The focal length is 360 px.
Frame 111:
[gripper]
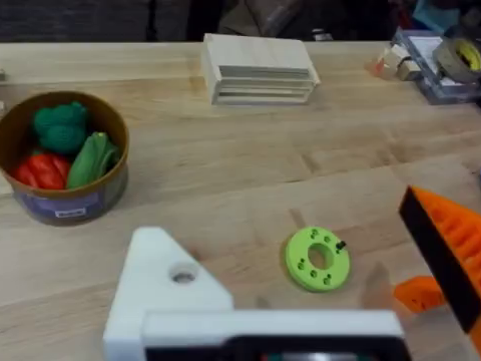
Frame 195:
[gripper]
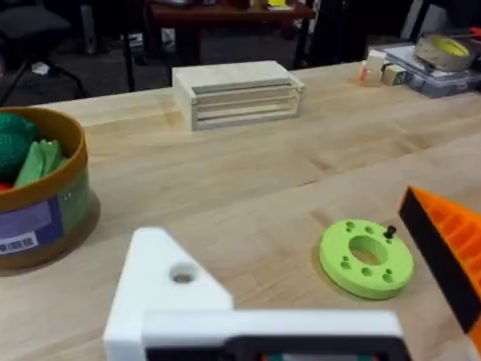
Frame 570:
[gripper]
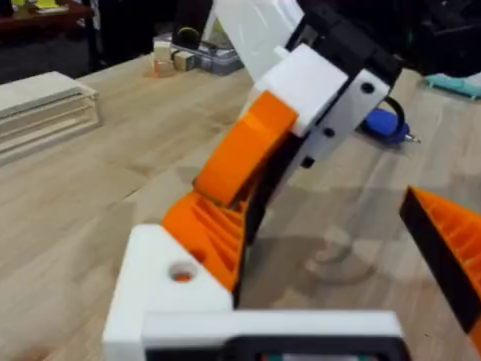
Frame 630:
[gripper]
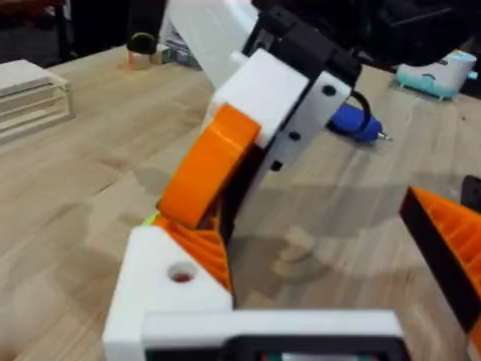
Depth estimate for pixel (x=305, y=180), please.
About 19.2 inches from the camera.
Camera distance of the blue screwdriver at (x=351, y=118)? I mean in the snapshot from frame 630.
Roughly 22.9 inches from the viewpoint.
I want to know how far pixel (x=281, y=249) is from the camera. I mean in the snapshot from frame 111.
Approximately 19.8 inches.
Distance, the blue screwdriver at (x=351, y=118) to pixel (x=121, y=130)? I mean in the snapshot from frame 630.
About 13.8 inches.
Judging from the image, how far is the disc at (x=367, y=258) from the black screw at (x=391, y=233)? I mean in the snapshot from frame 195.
Somewhere around 1.4 inches.
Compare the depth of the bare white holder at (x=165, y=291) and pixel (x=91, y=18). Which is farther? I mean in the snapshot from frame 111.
Pixel (x=91, y=18) is deeper.
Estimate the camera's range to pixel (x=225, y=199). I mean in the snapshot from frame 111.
Around 20.5 inches.
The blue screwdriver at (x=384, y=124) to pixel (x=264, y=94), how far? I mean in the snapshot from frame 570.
Approximately 17.7 inches.
